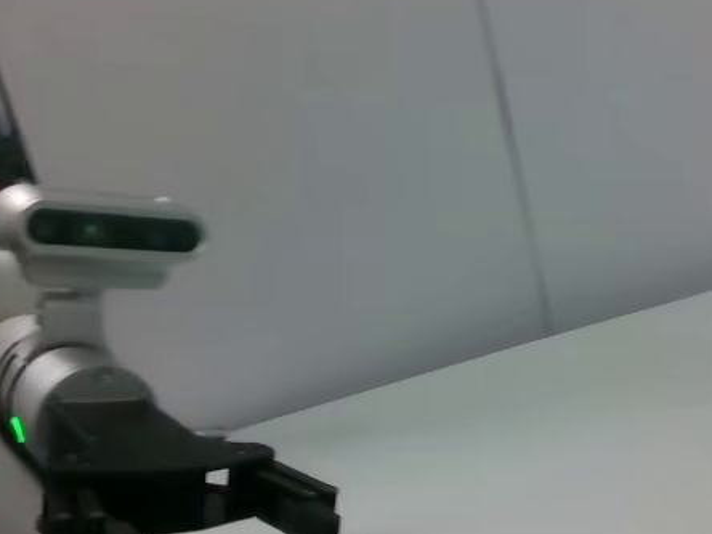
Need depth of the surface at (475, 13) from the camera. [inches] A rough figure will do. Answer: That's 35 inches.
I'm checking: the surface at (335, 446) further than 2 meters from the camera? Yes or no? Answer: No.
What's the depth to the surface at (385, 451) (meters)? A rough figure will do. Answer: It's about 0.77 meters away.
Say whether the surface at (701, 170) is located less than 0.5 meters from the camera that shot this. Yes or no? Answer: No.
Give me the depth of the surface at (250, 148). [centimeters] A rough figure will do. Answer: Its depth is about 89 centimeters.
